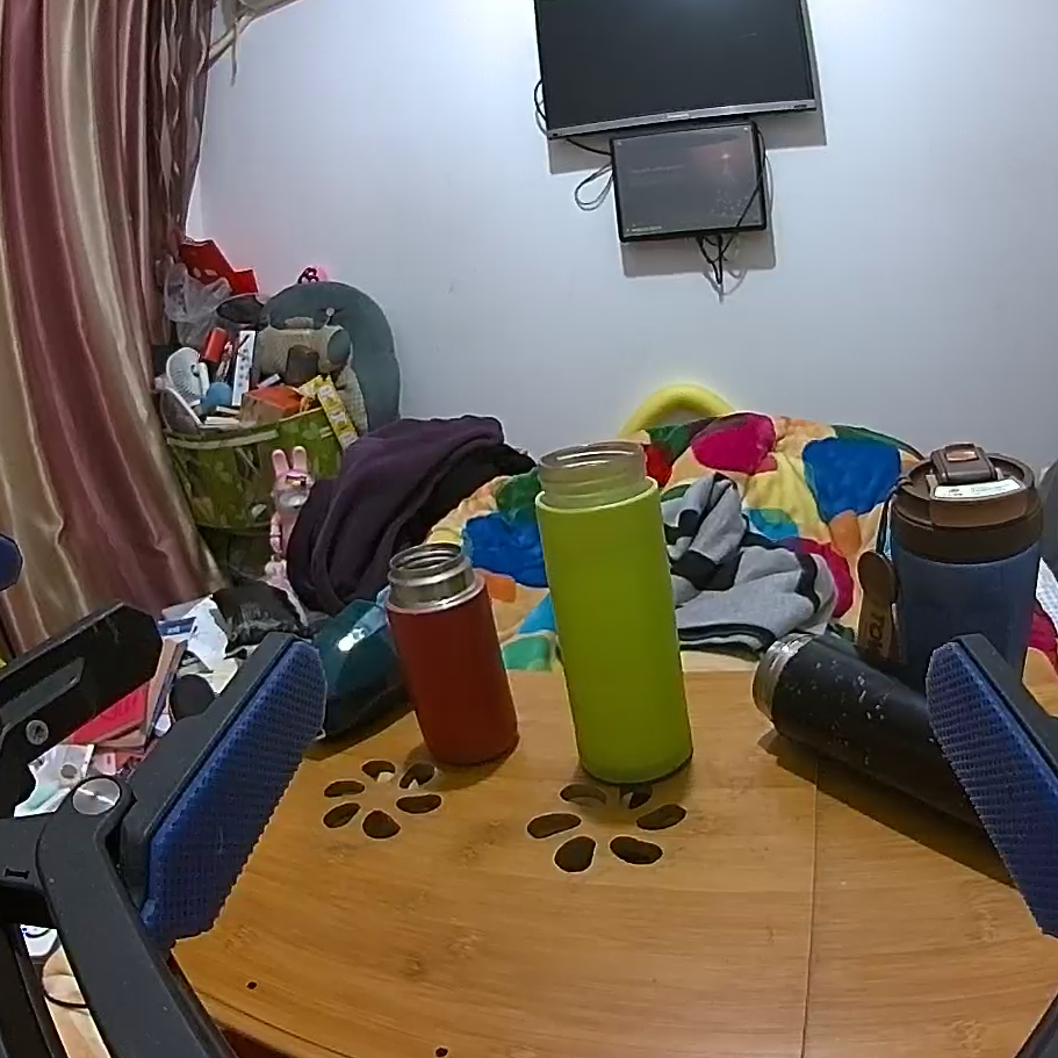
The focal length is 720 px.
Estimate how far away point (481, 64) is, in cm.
188.7
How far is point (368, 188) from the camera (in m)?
2.061
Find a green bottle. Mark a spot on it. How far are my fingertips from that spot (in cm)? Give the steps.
Where the fingertips would meet: at (627, 640), depth ≈ 12.9 cm
Green bottle: at (601, 506), depth ≈ 33.1 cm
Forward = object depth − fingertip depth = 33.1 − 12.9 = 20.2 cm
Right of the fingertips ≈ -1.1 cm
Down from the fingertips ≈ -0.7 cm
Straight-line distance = √(forward² + right² + down²) = √(20.2² + (-1.1)² + (-0.7)²) = 20.2 cm
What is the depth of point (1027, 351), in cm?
176.3
